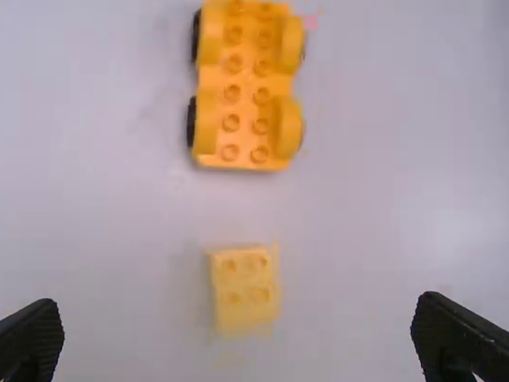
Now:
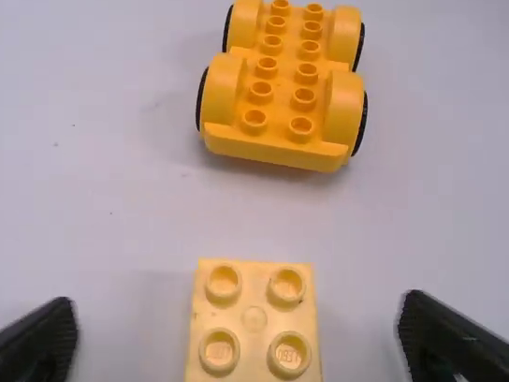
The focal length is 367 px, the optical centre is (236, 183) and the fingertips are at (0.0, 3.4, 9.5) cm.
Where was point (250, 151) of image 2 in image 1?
[227, 168]
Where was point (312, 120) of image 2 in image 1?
[268, 141]
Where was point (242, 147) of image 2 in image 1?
[223, 168]
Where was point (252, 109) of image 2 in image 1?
[228, 141]
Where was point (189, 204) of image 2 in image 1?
[190, 203]
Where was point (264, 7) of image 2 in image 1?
[224, 16]
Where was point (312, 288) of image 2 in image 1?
[271, 263]
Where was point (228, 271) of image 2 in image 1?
[230, 262]
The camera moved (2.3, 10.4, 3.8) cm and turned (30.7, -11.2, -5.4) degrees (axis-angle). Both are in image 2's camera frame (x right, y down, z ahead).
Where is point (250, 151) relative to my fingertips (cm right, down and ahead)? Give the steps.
Same point in image 1: (227, 168)
Lens distortion: small
With the camera's turn undone = (227, 168) rotated by (-30.7, 11.2, 5.4) degrees = (296, 386)
Shift in y = 386 - 151 = 235 px
Pixels from centre = 386 - 183 = 203 px
Depth = (focal length · move down - pixels from centre · move ahead) / shift = (367 · 10.4 - 203 · 3.8) / 235 = (3816.8 - 771.4) / 235 = 3045.4 / 235 = 13.0 cm
Right of the camera = (x - centre x) · depth / focal length = (250 - 236) · 13.0 / 367 = 0.5 cm
Down from the camera = (y - centre y) · depth / focal length = (151 - 183) · 13.0 / 367 = -1.1 cm
From the fingertips = (right, down, depth) - fingertips = (0.5, -1.1, 13.0) - (0.0, 3.4, 9.5) = (0.5, -4.5, 3.5) cm
If I closed now, would that point be between the fingertips? no
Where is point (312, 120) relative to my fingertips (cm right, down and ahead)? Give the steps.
Same point in image 1: (268, 141)
Lens distortion: small
With the camera's turn undone = (268, 141) rotated by (-30.7, 11.2, 5.4) degrees = (345, 358)
Shift in y = 358 - 120 = 238 px
Pixels from centre = 358 - 183 = 175 px
Depth = (focal length · move down - pixels from centre · move ahead) / shift = (367 · 10.4 - 175 · 3.8) / 238 = (3816.8 - 665) / 238 = 3151.8 / 238 = 13.2 cm
Right of the camera = (x - centre x) · depth / focal length = (312 - 236) · 13.2 / 367 = 2.7 cm
Down from the camera = (y - centre y) · depth / focal length = (120 - 183) · 13.2 / 367 = -2.3 cm
From the fingertips = (right, down, depth) - fingertips = (2.7, -2.3, 13.2) - (0.0, 3.4, 9.5) = (2.7, -5.7, 3.7) cm
If I closed now, would that point be between the fingertips? no
